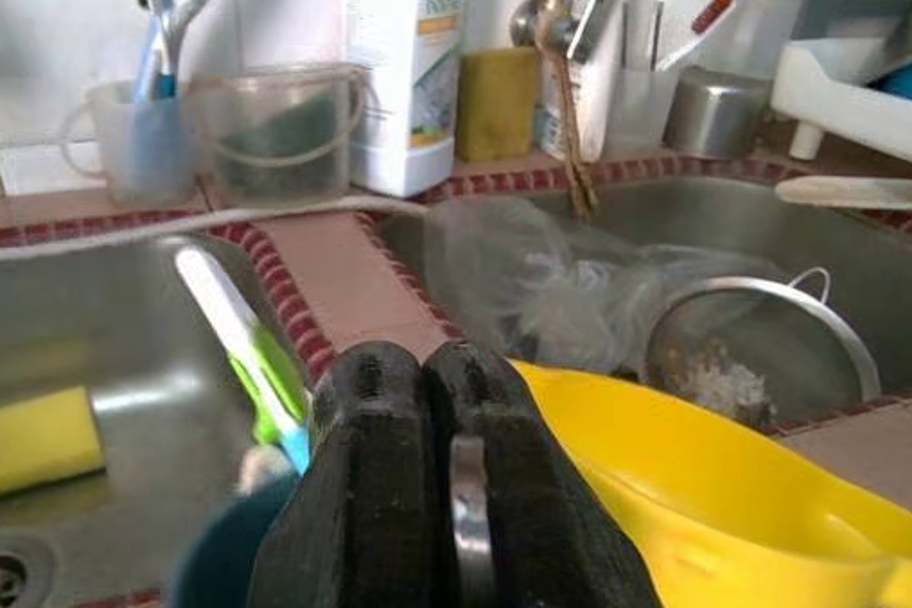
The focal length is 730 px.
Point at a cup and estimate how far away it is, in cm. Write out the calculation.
Position in the image: (148, 155)
Opposite edges: (127, 83), (127, 205)
Span in pixels = 205 - 83 = 122 px
True span: about 8.5 cm
Distance = focal length * true span / span in pixels = 730 * 8.5 / 122 = 50.9 cm
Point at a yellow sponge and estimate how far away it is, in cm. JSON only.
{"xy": [35, 442], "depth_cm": 50.7}
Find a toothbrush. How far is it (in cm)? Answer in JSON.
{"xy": [259, 361], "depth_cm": 16.6}
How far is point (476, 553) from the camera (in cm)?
6.3
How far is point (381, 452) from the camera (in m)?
0.071
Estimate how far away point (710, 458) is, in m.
0.252
